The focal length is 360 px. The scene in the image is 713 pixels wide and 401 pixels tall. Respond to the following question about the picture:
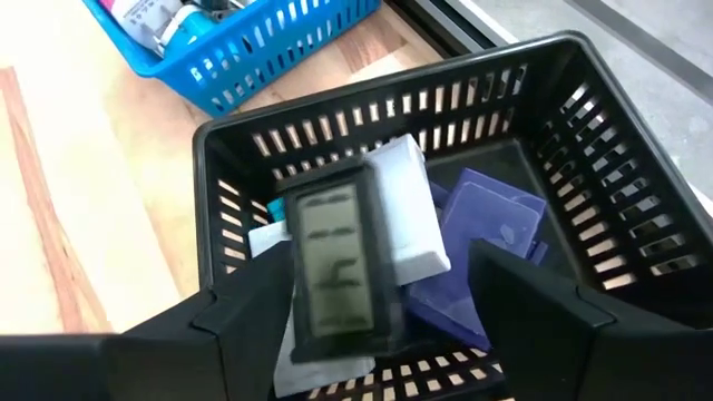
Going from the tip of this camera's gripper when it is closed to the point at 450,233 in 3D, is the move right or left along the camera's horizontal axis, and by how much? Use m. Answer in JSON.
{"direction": "right", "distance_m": 0.024}

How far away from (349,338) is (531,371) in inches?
2.08

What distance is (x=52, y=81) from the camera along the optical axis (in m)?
0.234

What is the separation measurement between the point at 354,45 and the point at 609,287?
0.180m

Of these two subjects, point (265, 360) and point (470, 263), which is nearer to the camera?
point (265, 360)

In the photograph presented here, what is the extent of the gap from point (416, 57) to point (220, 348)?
0.192 m

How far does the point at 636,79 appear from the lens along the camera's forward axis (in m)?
1.126

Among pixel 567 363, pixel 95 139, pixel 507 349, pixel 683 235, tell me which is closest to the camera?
pixel 567 363

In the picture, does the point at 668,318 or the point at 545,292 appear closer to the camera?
the point at 545,292

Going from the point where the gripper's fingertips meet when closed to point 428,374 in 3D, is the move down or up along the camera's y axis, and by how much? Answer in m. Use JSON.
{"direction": "down", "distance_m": 0.039}

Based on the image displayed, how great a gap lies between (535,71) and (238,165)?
126mm

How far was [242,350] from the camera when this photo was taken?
2.72 inches

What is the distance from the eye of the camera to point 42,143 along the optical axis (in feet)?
0.705

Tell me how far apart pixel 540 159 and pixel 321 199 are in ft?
0.349

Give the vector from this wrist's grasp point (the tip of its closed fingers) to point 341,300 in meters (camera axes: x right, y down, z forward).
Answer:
(-0.015, 0.013, 0.006)

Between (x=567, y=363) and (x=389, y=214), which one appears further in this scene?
(x=389, y=214)

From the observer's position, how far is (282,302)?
0.309 feet

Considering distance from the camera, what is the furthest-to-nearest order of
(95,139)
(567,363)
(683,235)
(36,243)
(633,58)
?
(633,58) → (95,139) → (36,243) → (683,235) → (567,363)

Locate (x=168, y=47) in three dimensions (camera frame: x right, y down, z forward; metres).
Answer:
(-0.093, -0.076, 0.180)

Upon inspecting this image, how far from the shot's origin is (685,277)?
0.112 metres

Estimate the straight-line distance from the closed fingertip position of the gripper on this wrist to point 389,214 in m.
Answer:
0.022

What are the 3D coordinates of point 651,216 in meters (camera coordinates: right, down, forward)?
(0.099, 0.006, 0.120)

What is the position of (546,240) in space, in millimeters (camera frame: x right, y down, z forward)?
(84, 18, 159)

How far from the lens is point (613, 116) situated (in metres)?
0.127

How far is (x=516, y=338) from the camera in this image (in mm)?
81

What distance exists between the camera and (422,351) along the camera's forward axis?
5.72 inches

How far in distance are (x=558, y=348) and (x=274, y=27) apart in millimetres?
173
